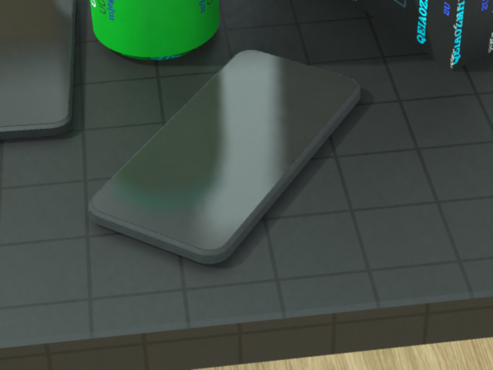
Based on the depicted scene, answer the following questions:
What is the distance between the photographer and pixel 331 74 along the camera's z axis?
661 millimetres

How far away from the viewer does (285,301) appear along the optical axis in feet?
1.785

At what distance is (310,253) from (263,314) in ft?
0.143

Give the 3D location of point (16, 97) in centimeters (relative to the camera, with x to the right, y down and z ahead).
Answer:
(-11.9, -4.5, 65.1)

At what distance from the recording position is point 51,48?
27.01 inches

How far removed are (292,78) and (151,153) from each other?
94mm

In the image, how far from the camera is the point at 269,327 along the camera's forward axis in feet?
1.777

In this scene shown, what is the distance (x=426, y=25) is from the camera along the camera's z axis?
678mm

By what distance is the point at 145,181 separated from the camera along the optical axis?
1.956 feet

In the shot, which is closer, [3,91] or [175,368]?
[175,368]

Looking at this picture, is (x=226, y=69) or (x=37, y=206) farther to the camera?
(x=226, y=69)

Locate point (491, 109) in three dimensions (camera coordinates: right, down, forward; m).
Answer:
(0.126, -0.039, 0.648)

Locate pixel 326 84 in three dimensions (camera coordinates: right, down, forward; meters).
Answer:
(0.042, -0.052, 0.654)

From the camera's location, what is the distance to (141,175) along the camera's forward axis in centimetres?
60.0

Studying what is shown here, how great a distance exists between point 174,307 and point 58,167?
11.5cm

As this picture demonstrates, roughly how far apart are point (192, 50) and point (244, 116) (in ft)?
0.248

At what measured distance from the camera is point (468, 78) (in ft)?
2.198

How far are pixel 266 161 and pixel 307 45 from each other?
0.116 metres

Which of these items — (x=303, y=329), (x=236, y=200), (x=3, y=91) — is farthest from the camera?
(x=3, y=91)

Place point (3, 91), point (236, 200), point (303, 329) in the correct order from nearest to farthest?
point (303, 329) → point (236, 200) → point (3, 91)

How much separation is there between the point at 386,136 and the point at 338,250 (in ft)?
0.289

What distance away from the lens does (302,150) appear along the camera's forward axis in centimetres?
61.2

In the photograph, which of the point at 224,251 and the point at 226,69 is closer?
the point at 224,251
